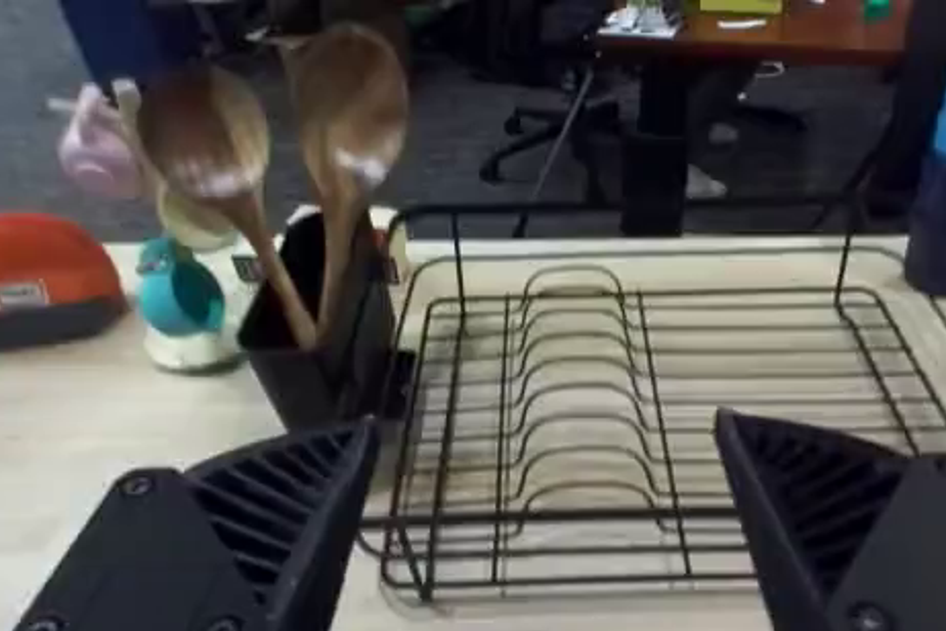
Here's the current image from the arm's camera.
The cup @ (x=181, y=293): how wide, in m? 0.058
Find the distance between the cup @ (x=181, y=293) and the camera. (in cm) 54.5
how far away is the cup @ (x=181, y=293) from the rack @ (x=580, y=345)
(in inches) 11.9
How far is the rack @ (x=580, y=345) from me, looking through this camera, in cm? 60.3
